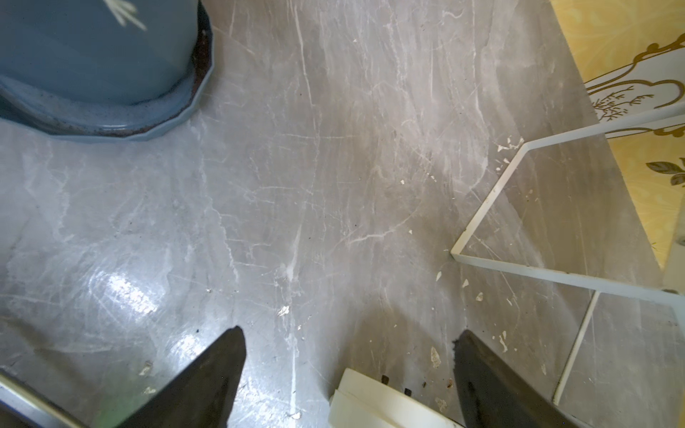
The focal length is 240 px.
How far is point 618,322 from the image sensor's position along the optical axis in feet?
1.420

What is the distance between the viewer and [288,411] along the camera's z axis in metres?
0.193

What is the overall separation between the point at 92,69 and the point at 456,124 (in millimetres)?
310

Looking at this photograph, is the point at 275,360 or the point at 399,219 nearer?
the point at 275,360

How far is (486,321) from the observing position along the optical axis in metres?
0.293

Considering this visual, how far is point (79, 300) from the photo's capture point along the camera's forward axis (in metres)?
0.147

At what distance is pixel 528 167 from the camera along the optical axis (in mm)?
343

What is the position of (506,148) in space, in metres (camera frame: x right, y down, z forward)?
(0.219, -0.074, 0.324)

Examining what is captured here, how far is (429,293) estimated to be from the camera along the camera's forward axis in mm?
258

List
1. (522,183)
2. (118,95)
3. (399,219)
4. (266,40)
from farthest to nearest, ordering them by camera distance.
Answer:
(522,183) > (399,219) > (266,40) > (118,95)

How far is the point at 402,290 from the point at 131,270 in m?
0.222

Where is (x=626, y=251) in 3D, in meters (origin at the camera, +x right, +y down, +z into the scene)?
(0.544, 0.080, 0.461)

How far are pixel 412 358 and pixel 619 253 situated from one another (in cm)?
49.6

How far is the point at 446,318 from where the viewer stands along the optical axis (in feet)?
0.876

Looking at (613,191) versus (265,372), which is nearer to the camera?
(265,372)

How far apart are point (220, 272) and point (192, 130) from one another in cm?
10.1

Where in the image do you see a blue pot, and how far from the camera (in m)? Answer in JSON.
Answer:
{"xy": [93, 66], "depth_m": 0.116}

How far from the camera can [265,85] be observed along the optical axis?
198 mm
